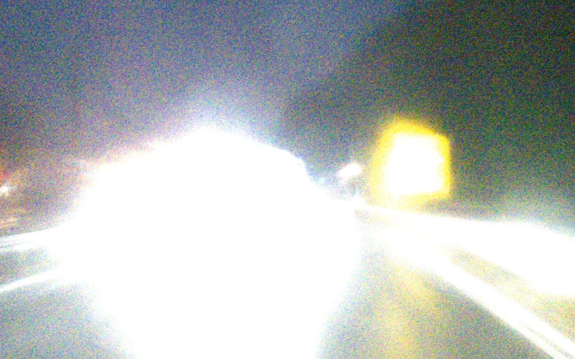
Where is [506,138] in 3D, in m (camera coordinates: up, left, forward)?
(1.63, -9.03, 35.14)

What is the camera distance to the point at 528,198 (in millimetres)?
26278

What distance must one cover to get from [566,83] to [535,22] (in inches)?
110

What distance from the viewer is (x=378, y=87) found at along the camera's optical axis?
146 ft

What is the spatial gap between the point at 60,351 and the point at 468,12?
37.6 m

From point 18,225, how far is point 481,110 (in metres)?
22.6

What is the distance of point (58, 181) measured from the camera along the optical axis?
123 feet

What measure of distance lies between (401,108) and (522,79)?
1668 cm

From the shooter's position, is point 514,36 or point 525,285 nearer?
point 525,285

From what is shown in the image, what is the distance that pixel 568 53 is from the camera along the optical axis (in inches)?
964

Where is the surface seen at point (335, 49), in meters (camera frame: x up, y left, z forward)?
(6.35, -2.46, 44.51)

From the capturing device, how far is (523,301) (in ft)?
37.0

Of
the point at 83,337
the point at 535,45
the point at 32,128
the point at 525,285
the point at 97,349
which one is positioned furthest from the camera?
the point at 32,128

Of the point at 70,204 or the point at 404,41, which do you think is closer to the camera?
the point at 70,204

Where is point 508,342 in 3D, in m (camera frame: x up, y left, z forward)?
(-1.66, -2.36, 9.04)

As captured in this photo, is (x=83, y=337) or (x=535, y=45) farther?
(x=535, y=45)

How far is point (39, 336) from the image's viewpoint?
9.96 meters

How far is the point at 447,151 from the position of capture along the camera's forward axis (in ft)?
145

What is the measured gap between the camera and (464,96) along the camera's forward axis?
4402 cm

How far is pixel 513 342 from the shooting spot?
30.0 ft

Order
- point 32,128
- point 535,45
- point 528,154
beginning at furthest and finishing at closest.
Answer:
point 32,128
point 528,154
point 535,45

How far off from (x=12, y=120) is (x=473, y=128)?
867 inches

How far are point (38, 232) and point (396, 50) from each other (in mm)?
19308
